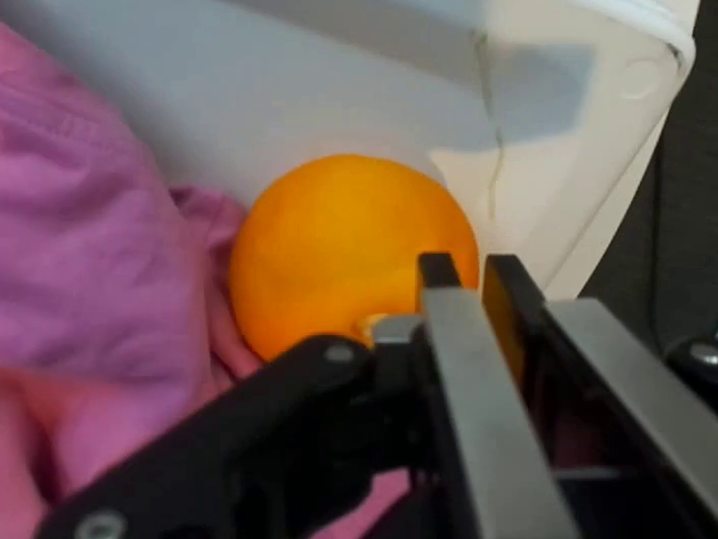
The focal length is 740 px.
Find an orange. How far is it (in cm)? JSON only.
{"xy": [335, 238], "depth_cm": 22.3}
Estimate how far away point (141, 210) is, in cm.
19.9
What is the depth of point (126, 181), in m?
0.196
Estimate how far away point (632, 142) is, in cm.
24.4
